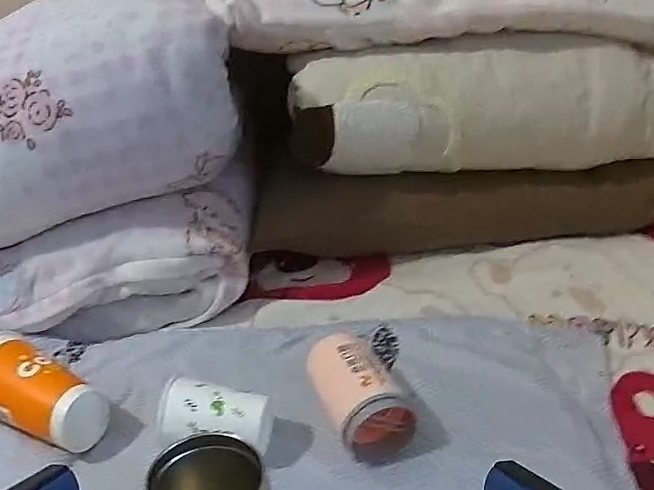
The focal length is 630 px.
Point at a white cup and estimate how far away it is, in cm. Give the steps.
Pixel: (190, 405)
Edges: (159, 408), (271, 421)
Size in the image = sqrt((271 - 159)^2 + (421 - 408)^2) = 113 px
Physical size: about 8.8 cm
Depth = focal length * physical size / size in the image = 630 * 8.8 / 113 = 49.1 cm
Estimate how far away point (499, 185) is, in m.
0.711
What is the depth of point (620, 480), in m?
0.446
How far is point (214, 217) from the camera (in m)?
0.673
